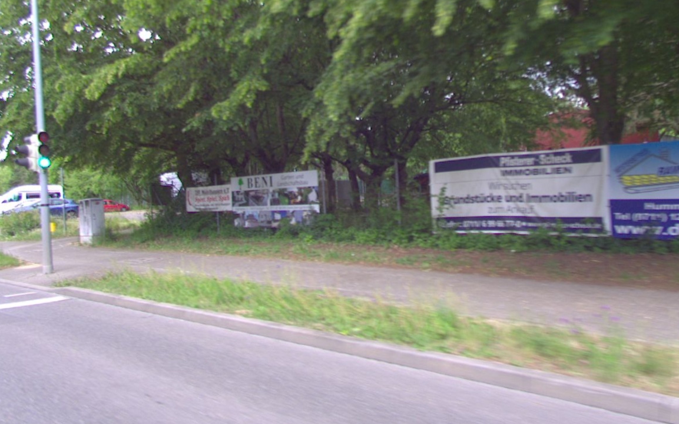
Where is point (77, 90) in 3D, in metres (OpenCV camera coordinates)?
(-6.14, -2.79, 14.18)

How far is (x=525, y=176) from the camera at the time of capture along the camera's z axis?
36.6ft

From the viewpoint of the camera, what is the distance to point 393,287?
8.97 meters

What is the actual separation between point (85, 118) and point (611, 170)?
14152 millimetres

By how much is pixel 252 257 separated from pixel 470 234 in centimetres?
529

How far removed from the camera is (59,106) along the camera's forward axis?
1478 cm

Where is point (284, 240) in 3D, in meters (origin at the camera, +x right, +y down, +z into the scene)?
(-1.49, 0.77, 16.37)

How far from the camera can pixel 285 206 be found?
1656cm

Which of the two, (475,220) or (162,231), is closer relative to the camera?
(475,220)

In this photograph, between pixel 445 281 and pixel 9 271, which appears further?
pixel 9 271

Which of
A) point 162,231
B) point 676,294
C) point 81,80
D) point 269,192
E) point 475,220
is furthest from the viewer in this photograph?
point 162,231

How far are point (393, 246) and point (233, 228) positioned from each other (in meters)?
6.52

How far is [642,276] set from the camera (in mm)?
8229

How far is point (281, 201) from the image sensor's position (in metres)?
16.6

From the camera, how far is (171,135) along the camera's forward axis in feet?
53.7

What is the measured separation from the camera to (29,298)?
36.6 ft

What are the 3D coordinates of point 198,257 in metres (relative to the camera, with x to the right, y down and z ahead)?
(-3.63, 1.14, 15.56)

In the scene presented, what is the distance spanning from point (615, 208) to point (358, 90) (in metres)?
4.97

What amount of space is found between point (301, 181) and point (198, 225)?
5.65 metres

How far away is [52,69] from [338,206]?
970 centimetres

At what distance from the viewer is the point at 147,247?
18780 millimetres

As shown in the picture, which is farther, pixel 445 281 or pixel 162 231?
pixel 162 231

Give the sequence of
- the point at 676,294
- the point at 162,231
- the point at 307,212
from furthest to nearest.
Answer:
the point at 162,231 > the point at 307,212 > the point at 676,294
